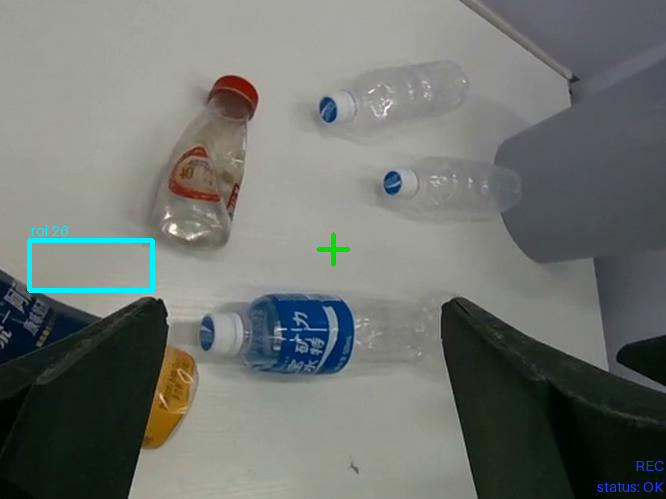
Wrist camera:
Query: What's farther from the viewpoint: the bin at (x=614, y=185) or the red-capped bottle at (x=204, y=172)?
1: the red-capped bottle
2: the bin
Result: 2
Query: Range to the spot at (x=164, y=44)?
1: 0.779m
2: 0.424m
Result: 2
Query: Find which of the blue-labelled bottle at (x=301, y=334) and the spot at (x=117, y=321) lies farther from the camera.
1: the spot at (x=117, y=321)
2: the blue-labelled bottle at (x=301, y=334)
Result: 2
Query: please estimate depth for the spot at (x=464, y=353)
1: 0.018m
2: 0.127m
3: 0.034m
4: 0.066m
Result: 2
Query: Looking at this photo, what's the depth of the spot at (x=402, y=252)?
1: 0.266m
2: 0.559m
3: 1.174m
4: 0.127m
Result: 2
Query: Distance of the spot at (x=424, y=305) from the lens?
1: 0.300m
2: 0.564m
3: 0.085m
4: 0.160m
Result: 2
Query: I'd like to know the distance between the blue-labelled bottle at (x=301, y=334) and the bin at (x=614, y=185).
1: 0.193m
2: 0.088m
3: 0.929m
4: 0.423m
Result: 4
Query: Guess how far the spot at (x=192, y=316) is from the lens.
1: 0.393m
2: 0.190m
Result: 1
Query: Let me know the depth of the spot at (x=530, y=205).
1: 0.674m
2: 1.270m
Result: 1
